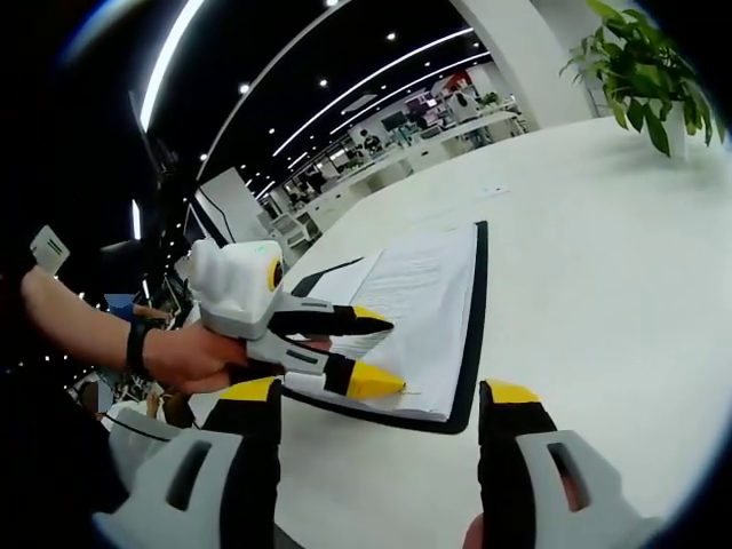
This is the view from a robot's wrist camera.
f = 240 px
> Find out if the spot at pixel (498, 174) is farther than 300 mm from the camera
Yes.
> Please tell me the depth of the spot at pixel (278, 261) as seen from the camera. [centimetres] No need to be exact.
19 cm.
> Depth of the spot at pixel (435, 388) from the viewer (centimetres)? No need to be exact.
17 cm.
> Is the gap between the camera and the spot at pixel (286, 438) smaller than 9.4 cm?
No.
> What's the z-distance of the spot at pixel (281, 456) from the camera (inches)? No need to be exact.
8 in.
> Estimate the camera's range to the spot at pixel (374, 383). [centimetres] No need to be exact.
18 cm.
